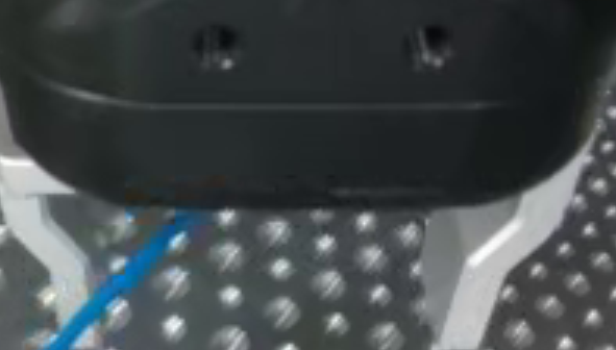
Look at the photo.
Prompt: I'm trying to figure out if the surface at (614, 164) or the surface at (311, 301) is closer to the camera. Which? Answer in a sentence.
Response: That's the surface at (311, 301).

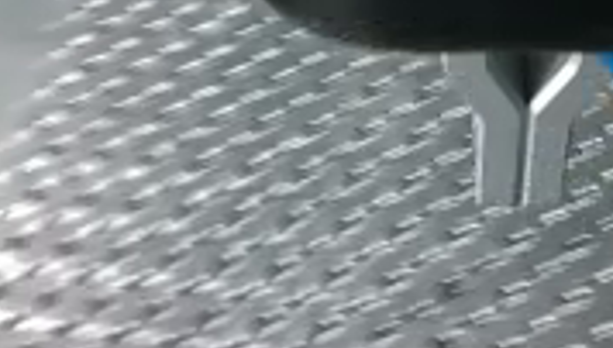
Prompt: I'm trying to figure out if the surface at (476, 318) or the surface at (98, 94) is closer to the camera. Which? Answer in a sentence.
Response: That's the surface at (476, 318).

